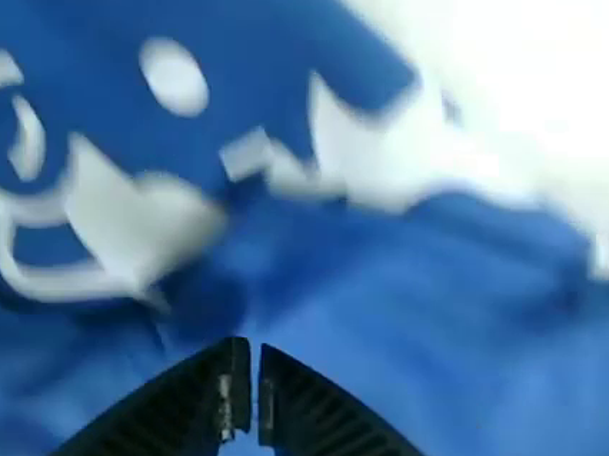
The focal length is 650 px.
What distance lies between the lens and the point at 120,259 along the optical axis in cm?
13.1

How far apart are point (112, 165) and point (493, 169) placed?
7.5cm

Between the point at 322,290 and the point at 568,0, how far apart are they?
6.9cm

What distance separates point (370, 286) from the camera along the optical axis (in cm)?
13.2

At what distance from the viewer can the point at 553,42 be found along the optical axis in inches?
4.93

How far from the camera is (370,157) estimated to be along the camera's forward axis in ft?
0.411

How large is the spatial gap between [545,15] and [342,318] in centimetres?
6.8

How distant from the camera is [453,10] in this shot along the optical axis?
123 millimetres

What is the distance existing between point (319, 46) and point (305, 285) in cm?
4.6

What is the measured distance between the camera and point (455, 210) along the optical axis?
0.130 m

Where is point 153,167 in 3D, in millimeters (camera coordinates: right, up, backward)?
(-29, 12, -124)

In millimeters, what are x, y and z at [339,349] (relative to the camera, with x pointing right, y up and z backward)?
(7, -26, -138)

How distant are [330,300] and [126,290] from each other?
43mm

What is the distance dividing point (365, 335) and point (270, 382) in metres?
0.027

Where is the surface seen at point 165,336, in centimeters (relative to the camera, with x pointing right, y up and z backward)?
(-3.0, -2.3, -13.7)

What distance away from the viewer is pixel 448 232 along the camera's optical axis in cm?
13.0

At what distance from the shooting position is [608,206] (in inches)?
5.46

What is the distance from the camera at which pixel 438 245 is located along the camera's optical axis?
0.130 meters
